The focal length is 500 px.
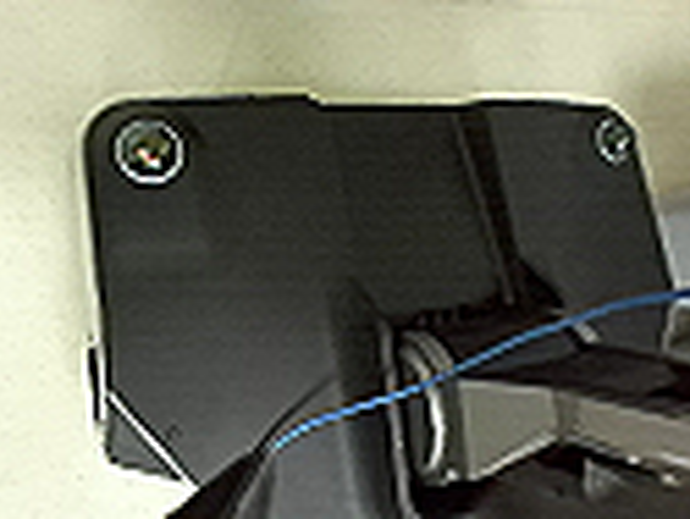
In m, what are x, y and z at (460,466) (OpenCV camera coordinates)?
(0.085, 0.153, 0.369)

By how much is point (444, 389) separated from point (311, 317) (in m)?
0.134

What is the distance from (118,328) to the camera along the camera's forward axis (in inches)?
16.18

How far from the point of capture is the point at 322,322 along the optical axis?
0.449 metres

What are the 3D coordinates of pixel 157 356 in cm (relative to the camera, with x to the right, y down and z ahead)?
(-15.5, 8.0, 41.6)

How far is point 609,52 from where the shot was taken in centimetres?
103.8

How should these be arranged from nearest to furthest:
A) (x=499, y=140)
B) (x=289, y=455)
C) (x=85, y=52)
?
(x=289, y=455), (x=499, y=140), (x=85, y=52)

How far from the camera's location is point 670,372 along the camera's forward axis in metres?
0.298

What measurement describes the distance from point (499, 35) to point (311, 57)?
1.255 ft

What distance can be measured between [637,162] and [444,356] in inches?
16.92

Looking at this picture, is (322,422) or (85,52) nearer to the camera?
(322,422)

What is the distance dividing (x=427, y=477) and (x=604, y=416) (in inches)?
6.85

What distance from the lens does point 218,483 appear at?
0.106 m

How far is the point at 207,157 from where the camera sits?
45.2 cm

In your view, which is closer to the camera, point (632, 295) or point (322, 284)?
point (322, 284)

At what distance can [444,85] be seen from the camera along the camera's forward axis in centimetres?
88.7

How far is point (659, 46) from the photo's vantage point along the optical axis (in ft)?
3.580

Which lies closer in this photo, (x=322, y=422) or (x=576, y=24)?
(x=322, y=422)

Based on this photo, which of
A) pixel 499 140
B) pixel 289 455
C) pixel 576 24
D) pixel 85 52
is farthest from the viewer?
pixel 576 24

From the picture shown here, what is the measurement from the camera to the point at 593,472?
0.302 m

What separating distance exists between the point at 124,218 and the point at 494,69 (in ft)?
2.481

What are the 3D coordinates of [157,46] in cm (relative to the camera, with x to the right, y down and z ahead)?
(-26.6, -30.1, 71.2)

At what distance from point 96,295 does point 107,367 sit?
59 millimetres
